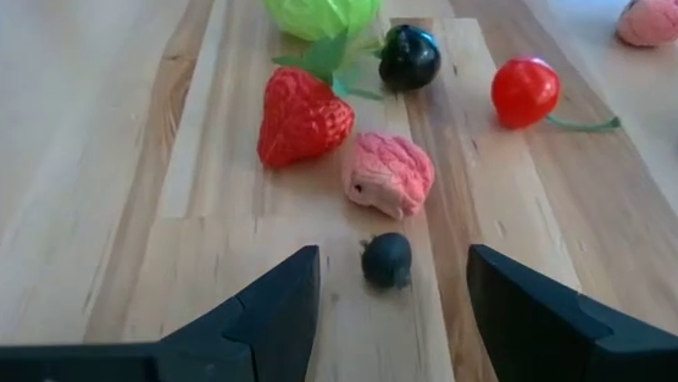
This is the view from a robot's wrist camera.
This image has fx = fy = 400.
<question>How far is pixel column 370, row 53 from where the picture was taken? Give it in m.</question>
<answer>Approx. 0.17 m</answer>
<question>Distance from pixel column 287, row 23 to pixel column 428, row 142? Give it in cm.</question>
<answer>Approx. 8 cm</answer>
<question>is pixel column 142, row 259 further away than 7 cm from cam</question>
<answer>Yep</answer>
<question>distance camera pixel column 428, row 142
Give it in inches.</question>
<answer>Approx. 6 in</answer>
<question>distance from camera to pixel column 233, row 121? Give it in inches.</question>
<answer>Approx. 6 in</answer>
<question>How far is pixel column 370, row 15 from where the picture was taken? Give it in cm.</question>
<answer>Approx. 17 cm</answer>
